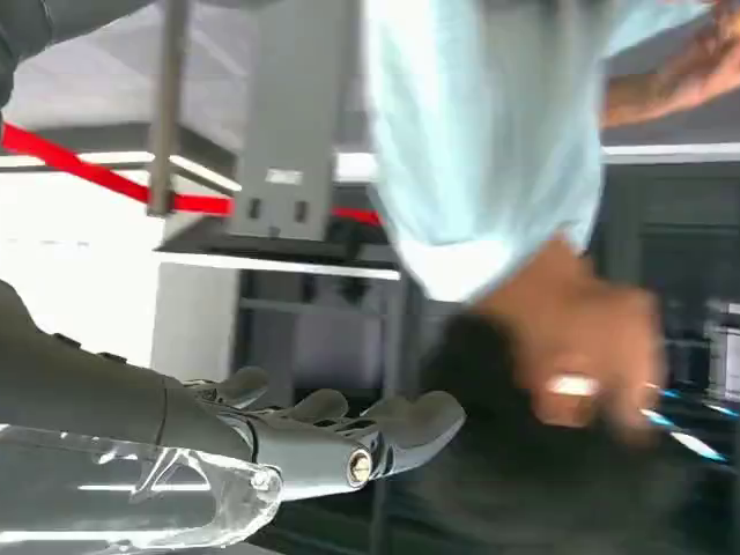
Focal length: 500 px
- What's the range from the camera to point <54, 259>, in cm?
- 317.5 centimeters
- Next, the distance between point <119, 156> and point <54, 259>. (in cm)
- 83.7 centimeters
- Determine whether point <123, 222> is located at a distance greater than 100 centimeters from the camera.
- Yes
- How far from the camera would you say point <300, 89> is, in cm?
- 108.1 centimeters
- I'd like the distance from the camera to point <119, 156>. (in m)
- 3.090 meters
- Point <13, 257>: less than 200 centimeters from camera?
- No
